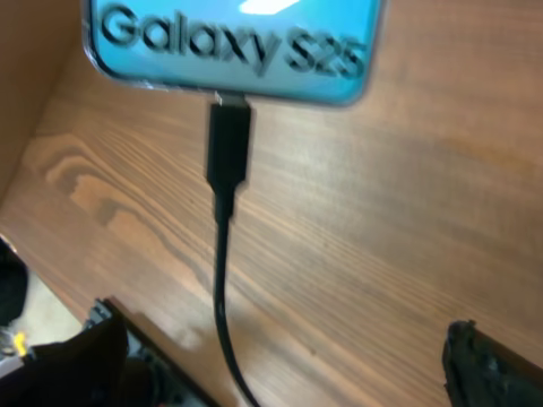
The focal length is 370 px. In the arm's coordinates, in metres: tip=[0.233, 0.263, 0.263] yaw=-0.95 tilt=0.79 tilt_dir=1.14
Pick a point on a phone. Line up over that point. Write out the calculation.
Phone: pixel (275, 49)
Where the gripper would land: (420, 305)
Offset right in the picture ≈ 0.009 m, after correcting for the viewing angle (in raw pixels, the point is left of the landing spot)
Offset up in the picture ≈ 0.066 m
Picture right, in the arm's axes = (cos(yaw), sin(yaw)) = (cos(-0.95), sin(-0.95)) = (0.582, -0.813)
Picture up, in the arm's axes = (-sin(yaw), cos(yaw)) = (0.813, 0.582)
Move = offset right × picture right + offset up × picture up = 0.009 × (0.582, -0.813) + 0.066 × (0.813, 0.582) = (0.059, 0.031) m
New position = tip + move = (0.233, 0.263) + (0.059, 0.031) = (0.292, 0.294) m
Distance to move = √(0.059² + 0.031²) = 0.067 m
Already lined up (within 0.02 m)? 0.067 ≥ 0.02, so no
